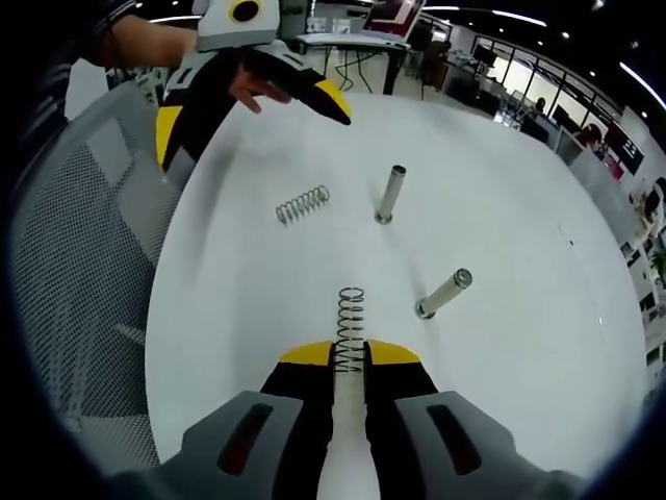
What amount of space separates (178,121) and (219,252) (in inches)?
4.48

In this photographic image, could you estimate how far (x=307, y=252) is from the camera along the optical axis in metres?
0.177

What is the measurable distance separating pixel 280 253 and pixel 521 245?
0.907 ft

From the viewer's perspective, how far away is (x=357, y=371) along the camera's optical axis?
0.128 m

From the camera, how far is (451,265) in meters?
0.182

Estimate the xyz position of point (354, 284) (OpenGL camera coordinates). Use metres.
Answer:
(0.009, -0.029, -0.164)

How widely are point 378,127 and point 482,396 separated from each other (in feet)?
1.261

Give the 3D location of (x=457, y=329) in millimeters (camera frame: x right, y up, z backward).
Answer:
(90, -65, -147)

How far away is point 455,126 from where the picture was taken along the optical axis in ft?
1.303

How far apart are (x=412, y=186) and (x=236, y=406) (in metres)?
0.253

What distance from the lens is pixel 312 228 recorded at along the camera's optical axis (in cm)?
19.2

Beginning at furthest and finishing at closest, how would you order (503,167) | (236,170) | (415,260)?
1. (503,167)
2. (236,170)
3. (415,260)

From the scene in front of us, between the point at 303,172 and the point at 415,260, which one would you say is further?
the point at 303,172

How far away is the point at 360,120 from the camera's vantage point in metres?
0.340

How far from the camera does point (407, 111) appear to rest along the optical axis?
40.0 cm

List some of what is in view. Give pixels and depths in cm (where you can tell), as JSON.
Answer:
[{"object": "grey mesh chair", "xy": [73, 260]}, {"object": "pins", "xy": [390, 194], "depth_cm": 17.8}, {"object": "spring", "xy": [351, 328], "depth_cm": 14.4}]

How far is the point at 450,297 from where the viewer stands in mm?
124

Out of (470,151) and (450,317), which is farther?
(470,151)
